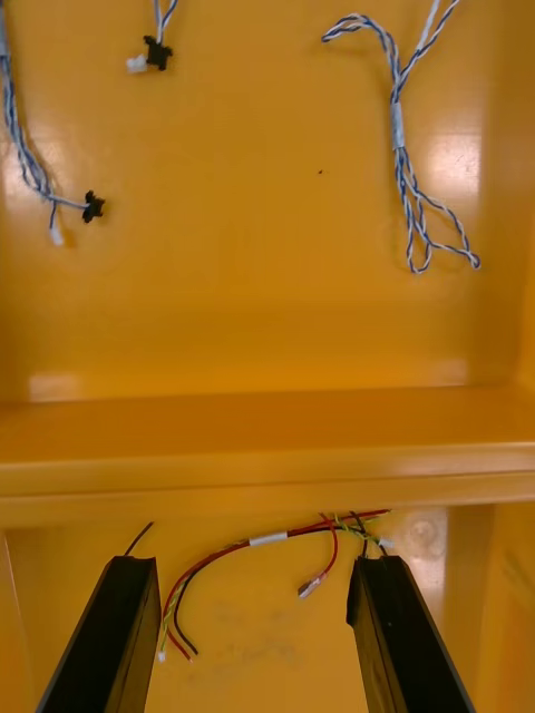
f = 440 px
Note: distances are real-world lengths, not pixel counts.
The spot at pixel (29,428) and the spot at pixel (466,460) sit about 20.5 centimetres from each other.
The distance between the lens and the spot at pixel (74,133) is 21.1 centimetres.
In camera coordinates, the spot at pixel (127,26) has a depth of 20.1 centimetres.
